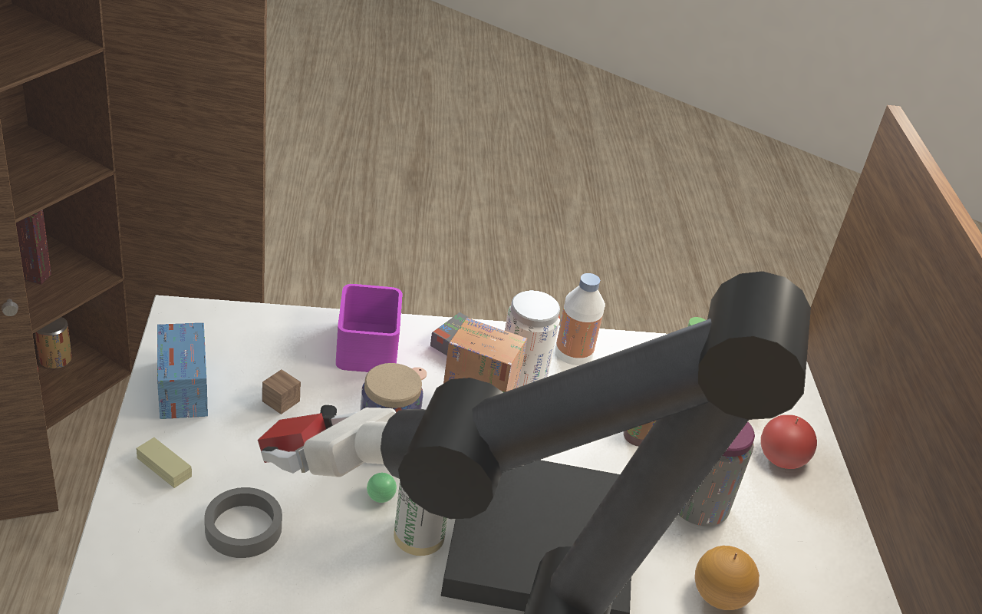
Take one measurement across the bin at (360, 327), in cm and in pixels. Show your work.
Physical size ≈ 9.6 cm
Edge pixels: (337, 326), (398, 331)
Size in pixels = √((398 − 337)² + (331 − 326)²) = 61 px
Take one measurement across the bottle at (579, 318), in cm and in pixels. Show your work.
Physical size ≈ 5.9 cm
Edge pixels: (562, 314), (600, 323)
Size in pixels = √((600 − 562)² + (323 − 314)²) = 39 px
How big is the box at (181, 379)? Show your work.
Physical size ≈ 13.7 cm
Edge pixels: (179, 324), (183, 417)
Size in pixels = √((183 − 179)² + (417 − 324)²) = 93 px
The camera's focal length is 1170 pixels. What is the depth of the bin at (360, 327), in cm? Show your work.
Distance from the camera = focal length × physical size ÷ size in pixels = 1170 × 9.6 ÷ 61 = 184.1 cm
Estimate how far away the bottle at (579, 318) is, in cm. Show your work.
Distance from the camera = focal length × physical size ÷ size in pixels = 1170 × 5.9 ÷ 39 = 177.0 cm
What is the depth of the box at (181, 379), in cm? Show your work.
Distance from the camera = focal length × physical size ÷ size in pixels = 1170 × 13.7 ÷ 93 = 172.4 cm
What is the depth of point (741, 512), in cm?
163.7
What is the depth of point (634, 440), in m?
1.71
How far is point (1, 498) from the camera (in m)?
2.37
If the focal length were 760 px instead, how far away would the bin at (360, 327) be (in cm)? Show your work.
Distance from the camera = focal length × physical size ÷ size in pixels = 760 × 9.6 ÷ 61 = 119.6 cm
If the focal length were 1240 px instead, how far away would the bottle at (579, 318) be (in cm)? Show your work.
Distance from the camera = focal length × physical size ÷ size in pixels = 1240 × 5.9 ÷ 39 = 187.6 cm
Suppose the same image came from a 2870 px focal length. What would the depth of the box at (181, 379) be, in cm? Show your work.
Distance from the camera = focal length × physical size ÷ size in pixels = 2870 × 13.7 ÷ 93 = 422.8 cm
